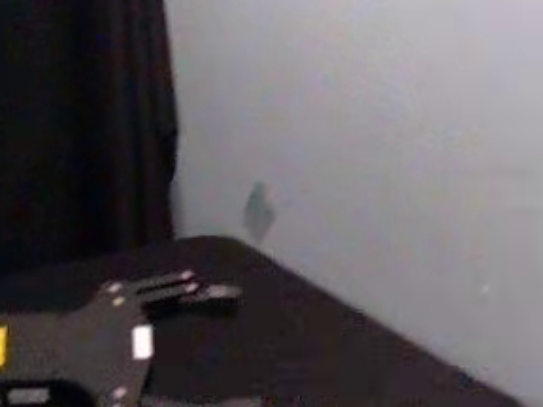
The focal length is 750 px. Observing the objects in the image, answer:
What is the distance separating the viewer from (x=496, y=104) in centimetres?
52.1

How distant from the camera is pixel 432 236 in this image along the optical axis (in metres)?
0.600

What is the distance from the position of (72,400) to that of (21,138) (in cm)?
64.2

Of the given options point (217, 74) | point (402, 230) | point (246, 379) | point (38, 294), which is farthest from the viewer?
point (217, 74)

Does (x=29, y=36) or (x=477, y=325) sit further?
(x=29, y=36)

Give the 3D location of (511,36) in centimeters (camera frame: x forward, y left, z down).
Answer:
(50.0, -15.8, -10.9)

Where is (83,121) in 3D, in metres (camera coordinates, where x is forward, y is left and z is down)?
(0.964, 0.244, -0.106)

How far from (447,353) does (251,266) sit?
26.2 cm

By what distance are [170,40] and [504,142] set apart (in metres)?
0.538

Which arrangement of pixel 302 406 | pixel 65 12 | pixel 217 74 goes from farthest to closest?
pixel 65 12 → pixel 217 74 → pixel 302 406

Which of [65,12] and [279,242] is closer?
[279,242]

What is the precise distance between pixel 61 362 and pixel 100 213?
2.180 feet

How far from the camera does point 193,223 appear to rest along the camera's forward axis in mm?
993

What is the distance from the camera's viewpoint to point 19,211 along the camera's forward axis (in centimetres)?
94.4

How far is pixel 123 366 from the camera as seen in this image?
1.146 ft

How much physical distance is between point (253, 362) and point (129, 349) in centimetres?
26.5

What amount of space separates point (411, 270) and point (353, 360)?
0.299 feet

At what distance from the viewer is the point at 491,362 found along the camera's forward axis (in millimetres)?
566

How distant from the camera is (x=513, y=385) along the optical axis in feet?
1.799

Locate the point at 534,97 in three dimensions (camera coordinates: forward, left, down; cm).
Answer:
(49.4, -17.1, -6.9)

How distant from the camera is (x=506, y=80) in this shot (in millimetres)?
511

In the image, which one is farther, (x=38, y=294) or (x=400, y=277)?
(x=38, y=294)

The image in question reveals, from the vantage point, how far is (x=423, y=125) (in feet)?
1.923
